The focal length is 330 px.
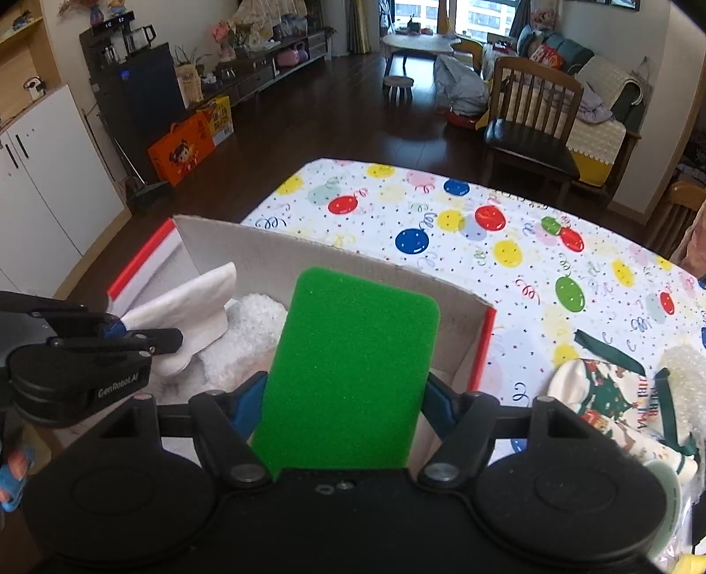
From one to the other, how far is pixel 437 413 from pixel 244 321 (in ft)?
0.663

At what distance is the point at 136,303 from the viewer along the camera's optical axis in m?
0.240

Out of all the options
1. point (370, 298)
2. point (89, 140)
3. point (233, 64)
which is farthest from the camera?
point (233, 64)

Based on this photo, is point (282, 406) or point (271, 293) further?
point (271, 293)

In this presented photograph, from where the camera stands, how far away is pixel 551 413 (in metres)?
0.083

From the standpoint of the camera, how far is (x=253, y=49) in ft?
7.396

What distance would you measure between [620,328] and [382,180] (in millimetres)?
373

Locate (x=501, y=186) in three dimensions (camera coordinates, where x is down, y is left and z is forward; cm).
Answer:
(-60.0, -80.6, 150.4)

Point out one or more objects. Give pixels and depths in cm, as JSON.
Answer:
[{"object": "green sponge", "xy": [353, 366], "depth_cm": 13.3}]

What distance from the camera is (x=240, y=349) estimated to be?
0.259 m

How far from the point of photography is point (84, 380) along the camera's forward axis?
0.105 meters

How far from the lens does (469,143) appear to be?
189.5cm

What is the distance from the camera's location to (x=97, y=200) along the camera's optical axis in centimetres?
136.1

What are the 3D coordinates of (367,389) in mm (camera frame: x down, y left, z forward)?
(35, -9, 130)

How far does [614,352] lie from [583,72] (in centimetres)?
227.8

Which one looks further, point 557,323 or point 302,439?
point 557,323

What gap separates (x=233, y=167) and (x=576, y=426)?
6.920 feet

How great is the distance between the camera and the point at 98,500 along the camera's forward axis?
0.040m
